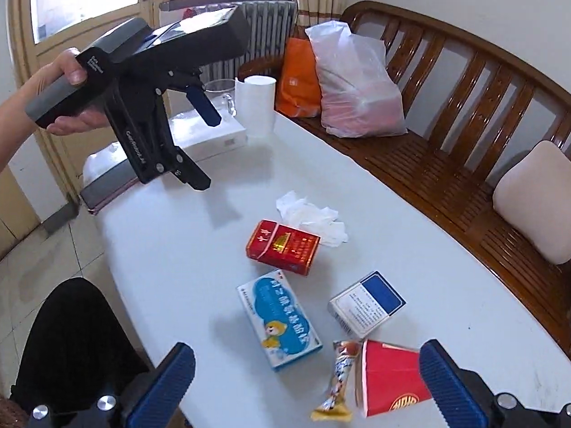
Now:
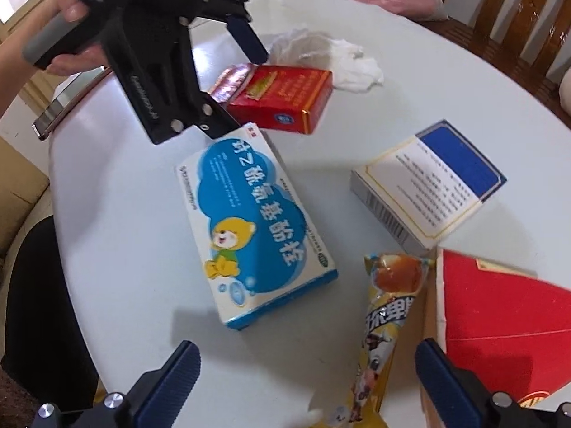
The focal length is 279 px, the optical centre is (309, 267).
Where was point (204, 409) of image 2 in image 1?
[255, 412]
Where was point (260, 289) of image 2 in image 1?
[290, 353]
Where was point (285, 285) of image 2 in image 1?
[301, 352]
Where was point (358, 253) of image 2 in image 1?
[330, 340]
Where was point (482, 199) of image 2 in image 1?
[389, 314]
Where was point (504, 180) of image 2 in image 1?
[404, 303]
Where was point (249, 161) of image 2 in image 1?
[281, 292]
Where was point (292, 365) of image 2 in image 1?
[300, 388]
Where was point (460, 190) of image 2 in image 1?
[379, 310]
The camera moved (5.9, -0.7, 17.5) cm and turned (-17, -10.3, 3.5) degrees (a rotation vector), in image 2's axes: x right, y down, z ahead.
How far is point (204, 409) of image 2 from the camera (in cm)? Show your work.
In image 1: (255, 412)
Lens distortion: too large to triangulate
Depth by eye ≈ 13.1 cm
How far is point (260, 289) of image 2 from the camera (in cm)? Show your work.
In image 1: (290, 353)
Lens distortion: small
Corrected for the turn = (290, 353) rotated by (17, 10.3, -3.5) degrees = (343, 267)
Shift in x = 343 − 260 = 83 px
Pixels from centre = 343 − 309 = 34 px
Depth = (focal length × move right − pixels from centre × move ahead) / shift = (279 × 5.9 − 34 × 17.5) / 83 = (1646.1 − 595) / 83 = 1051.1 / 83 = 12.7 cm
